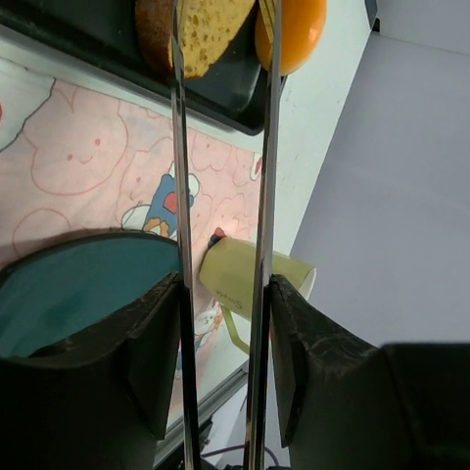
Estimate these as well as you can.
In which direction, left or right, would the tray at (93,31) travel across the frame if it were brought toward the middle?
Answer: right
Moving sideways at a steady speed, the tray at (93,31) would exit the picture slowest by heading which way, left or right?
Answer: right
